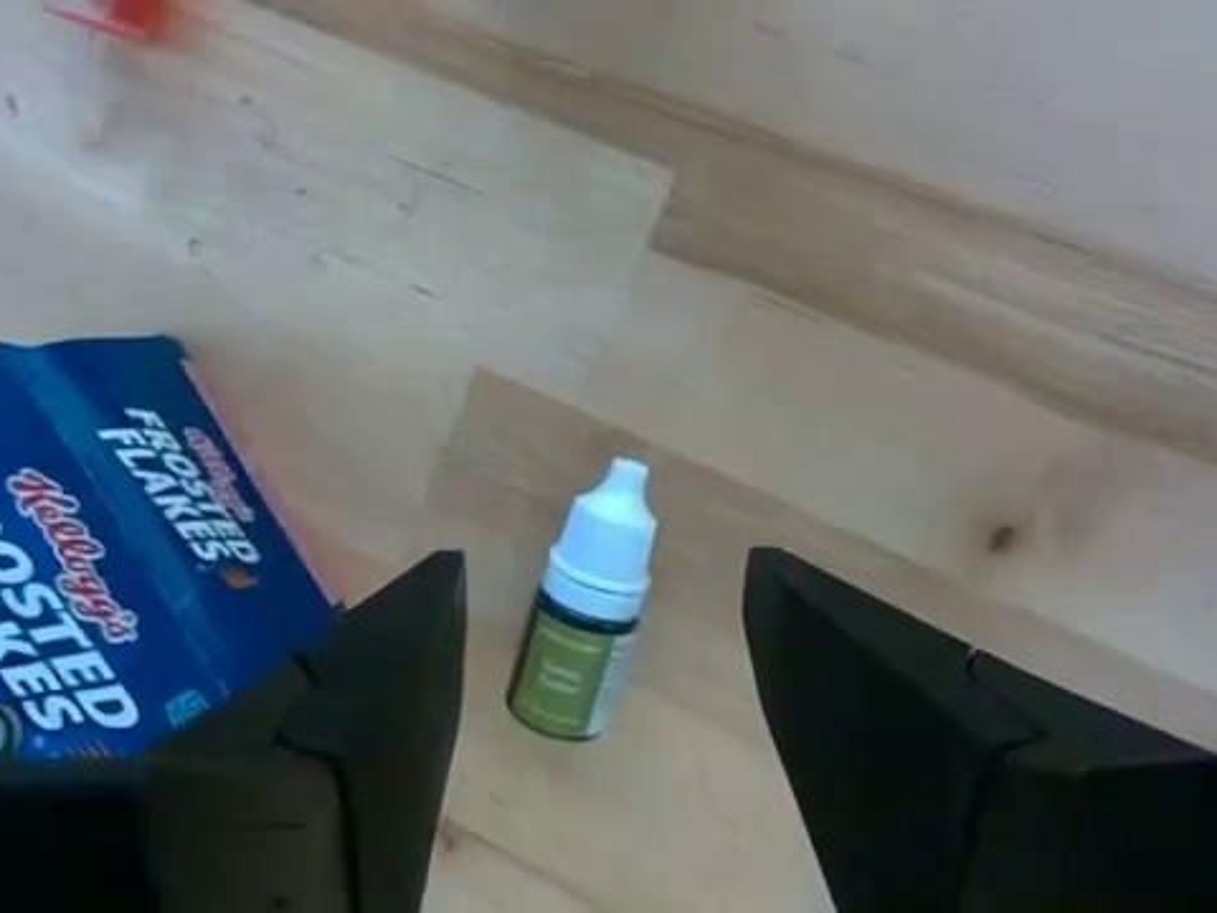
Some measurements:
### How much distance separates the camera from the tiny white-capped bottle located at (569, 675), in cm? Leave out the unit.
14

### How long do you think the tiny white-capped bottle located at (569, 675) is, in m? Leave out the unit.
0.05

